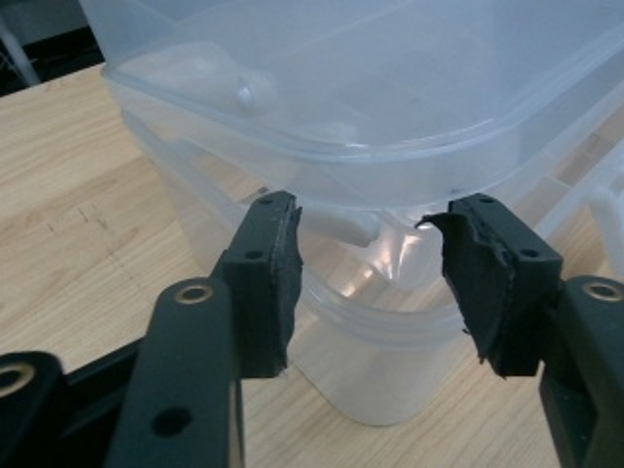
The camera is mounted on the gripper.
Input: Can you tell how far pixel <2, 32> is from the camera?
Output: approximately 1356 mm
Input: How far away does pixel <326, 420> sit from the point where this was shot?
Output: approximately 199 mm
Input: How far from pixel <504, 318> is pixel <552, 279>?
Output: approximately 12 mm
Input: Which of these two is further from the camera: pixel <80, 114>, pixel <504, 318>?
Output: pixel <80, 114>
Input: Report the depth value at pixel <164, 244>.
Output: approximately 279 mm
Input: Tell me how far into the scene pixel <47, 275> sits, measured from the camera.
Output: approximately 267 mm
